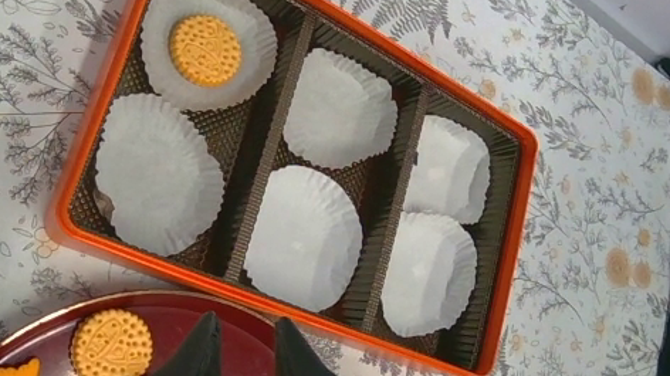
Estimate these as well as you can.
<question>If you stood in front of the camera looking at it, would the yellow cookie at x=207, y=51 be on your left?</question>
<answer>No.</answer>
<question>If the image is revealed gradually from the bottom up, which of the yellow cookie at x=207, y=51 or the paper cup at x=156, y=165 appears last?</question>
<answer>The yellow cookie.</answer>
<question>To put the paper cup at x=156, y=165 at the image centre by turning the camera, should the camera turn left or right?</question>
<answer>Left.</answer>
